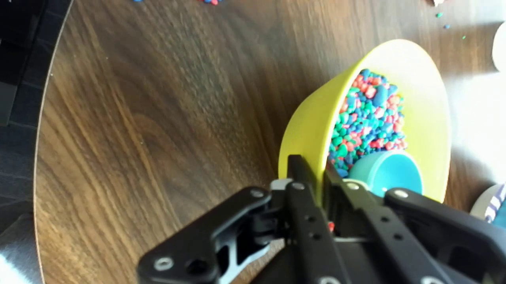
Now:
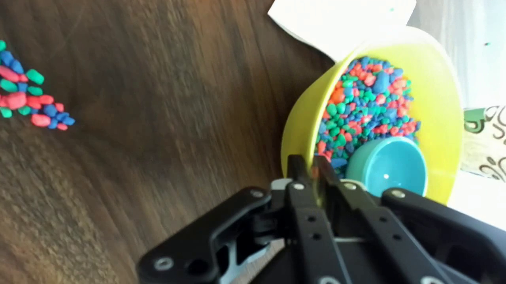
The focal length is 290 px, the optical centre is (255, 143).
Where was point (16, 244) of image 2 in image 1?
[182, 101]
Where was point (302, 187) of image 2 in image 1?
on the gripper
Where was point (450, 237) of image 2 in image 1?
on the gripper
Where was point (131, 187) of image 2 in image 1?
[260, 63]
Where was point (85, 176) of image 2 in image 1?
[228, 48]
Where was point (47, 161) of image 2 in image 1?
[203, 31]
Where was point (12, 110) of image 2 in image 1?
out of view
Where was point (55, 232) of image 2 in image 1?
[207, 94]
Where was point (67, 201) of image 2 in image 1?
[215, 69]
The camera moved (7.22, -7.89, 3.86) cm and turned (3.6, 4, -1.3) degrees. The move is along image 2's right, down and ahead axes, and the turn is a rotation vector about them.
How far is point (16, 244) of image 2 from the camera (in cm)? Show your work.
Match in image 1: (182, 101)
Lens distortion: small
Corrected for the turn = (182, 101) rotated by (-3.6, -4, 1.3) degrees = (161, 117)
Disparity in x = 161 - 16 = 145 px
Pixels from centre = 161 - 255 = -94 px
Depth = (focal length * move right - pixels from centre * move ahead) / disparity = (290 * 7.22 - (-94) * 3.86) / 145 = (2093.8 - (-362.84)) / 145 = 2456.64 / 145 = 16.9 cm
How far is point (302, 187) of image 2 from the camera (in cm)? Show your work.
Match in image 1: it moves with the camera, so can't triangulate
Depth: about 12.7 cm
